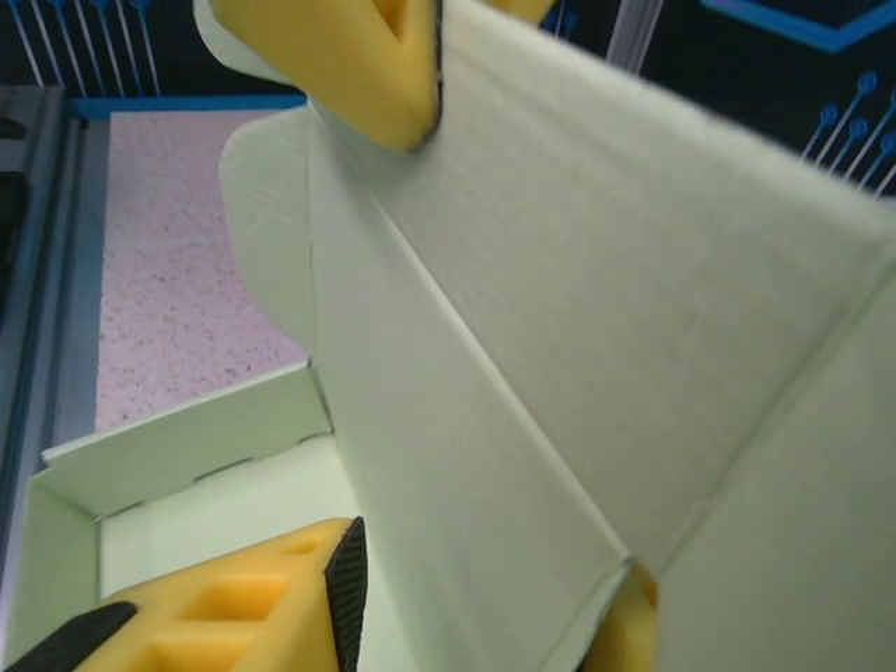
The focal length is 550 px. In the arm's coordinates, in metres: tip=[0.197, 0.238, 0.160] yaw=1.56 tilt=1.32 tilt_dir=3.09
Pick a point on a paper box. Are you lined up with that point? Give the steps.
Paper box: pixel (595, 322)
Where the gripper would land if lowered vertically: (458, 545)
Error right in the image ≈ 0.006 m
Error up in the image ≈ -0.006 m (measured in the arm's xy plane; from this camera angle, the point appears above the landing spot)
Image right, in the arm's axes = (cos(yaw), sin(yaw)) = (cos(1.56), sin(1.56)) = (0.011, 1.000)
Image up, in the arm's axes = (-sin(yaw), cos(yaw)) = (-1.000, 0.011)
Move = error right · image right + error up · image up = 0.006 · (0.011, 1.000) + (-0.006) · (-1.000, 0.011) = (0.006, 0.006) m
Target = tip + move = (0.197, 0.238) + (0.006, 0.006) = (0.203, 0.244) m
Length of the move = √(0.006² + 0.006²) = 0.008 m
Lined up (within 0.02 m)? 0.008 < 0.02, so yes
